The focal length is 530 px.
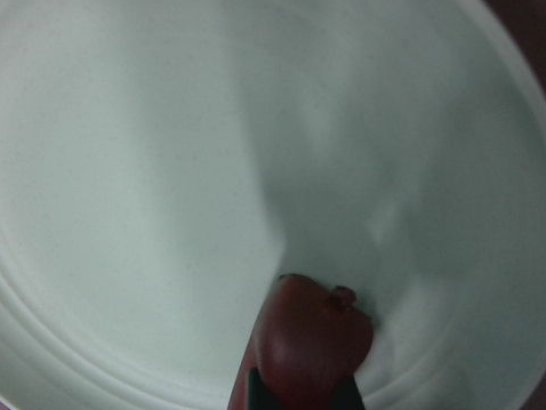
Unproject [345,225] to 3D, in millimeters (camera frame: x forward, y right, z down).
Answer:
(150, 20, 6)

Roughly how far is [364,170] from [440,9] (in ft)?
0.153

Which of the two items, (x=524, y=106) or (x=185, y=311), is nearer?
(x=524, y=106)

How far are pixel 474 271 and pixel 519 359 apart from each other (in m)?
0.024

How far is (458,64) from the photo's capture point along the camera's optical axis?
0.364 ft

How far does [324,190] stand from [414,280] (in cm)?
3.7

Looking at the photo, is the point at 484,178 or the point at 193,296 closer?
the point at 484,178

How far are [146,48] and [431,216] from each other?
85 millimetres

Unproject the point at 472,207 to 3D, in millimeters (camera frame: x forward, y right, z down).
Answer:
(131, 49, 1)

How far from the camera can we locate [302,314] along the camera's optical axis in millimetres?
141

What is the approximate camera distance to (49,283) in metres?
0.183

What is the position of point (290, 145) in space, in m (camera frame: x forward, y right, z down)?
(0.141, 0.005, -0.016)

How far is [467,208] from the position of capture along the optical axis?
0.434ft

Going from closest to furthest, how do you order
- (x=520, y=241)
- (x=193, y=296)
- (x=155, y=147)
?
(x=520, y=241), (x=155, y=147), (x=193, y=296)

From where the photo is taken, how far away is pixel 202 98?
140mm

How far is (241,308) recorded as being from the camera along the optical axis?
0.569 feet

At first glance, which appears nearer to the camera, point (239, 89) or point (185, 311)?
point (239, 89)

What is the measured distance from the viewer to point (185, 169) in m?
0.152

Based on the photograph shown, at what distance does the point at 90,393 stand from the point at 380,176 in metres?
0.140

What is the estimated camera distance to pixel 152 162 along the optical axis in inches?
6.02

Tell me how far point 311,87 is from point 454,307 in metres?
0.073

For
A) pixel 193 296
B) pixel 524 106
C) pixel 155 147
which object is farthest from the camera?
pixel 193 296

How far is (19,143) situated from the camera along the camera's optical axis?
0.518 feet
